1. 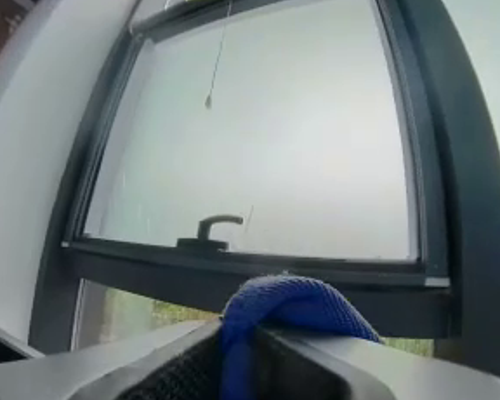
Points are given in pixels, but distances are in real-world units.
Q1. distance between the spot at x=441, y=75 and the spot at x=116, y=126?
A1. 83.2 cm

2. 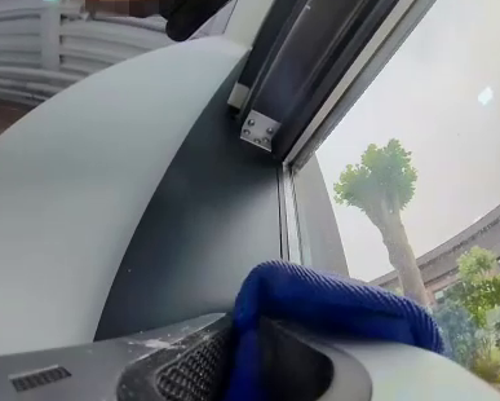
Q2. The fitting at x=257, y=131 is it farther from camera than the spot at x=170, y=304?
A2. Yes

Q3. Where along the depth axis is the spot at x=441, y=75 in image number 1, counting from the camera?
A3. 34.9 cm

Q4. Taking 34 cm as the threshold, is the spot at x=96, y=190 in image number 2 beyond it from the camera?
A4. No

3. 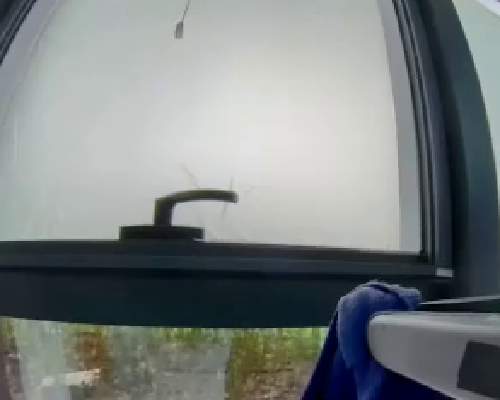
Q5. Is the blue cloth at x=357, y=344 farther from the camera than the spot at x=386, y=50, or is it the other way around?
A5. The spot at x=386, y=50

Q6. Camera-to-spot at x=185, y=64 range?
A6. 45.9 cm

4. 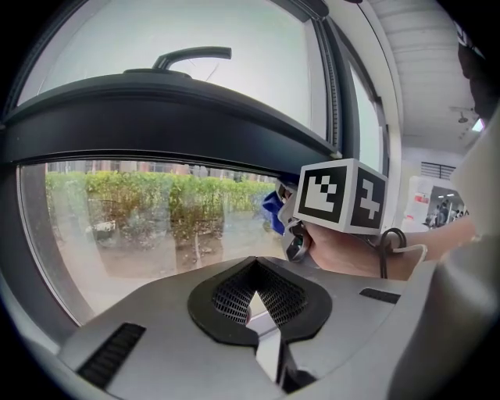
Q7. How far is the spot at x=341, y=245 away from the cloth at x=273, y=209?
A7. 15.9 cm

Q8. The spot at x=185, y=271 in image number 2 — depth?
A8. 11.9 cm

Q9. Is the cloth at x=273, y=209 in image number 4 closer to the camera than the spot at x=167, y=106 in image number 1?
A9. Yes

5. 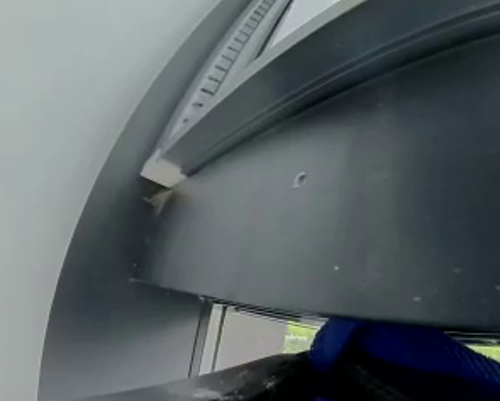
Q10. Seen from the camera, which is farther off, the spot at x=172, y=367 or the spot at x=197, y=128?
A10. The spot at x=172, y=367

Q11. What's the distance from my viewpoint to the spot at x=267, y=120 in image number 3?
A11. 43.4 cm

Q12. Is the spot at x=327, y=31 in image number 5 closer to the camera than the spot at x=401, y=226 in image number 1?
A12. Yes

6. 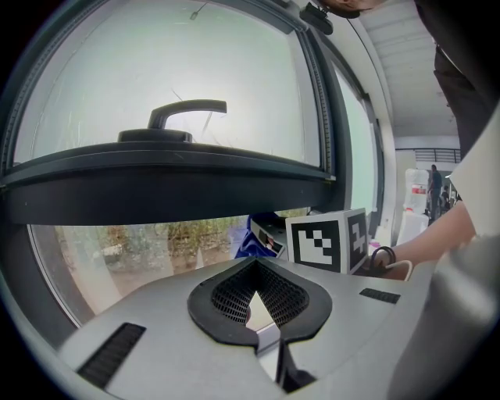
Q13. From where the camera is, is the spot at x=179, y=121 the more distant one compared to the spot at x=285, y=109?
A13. No

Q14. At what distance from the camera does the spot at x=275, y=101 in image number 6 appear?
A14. 27.1 cm

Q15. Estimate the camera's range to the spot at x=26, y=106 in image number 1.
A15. 55.9 cm

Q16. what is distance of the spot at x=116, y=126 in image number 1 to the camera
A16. 74.3 cm

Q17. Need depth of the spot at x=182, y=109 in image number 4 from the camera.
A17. 10.9 cm

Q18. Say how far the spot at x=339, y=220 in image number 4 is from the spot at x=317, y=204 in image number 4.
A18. 2.7 cm

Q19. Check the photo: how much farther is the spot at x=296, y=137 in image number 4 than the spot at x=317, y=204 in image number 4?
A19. 9.4 cm

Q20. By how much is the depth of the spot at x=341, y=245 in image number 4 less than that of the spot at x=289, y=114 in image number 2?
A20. 12.0 cm

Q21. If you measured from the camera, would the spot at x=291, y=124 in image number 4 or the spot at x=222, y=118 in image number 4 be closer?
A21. The spot at x=222, y=118 in image number 4

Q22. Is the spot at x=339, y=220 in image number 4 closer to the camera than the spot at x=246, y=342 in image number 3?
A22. Yes

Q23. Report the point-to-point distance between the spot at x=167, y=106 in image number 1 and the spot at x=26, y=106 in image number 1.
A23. 40.7 cm

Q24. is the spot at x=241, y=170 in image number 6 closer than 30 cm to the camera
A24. Yes

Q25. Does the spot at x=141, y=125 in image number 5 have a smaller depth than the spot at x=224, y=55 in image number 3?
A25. Yes

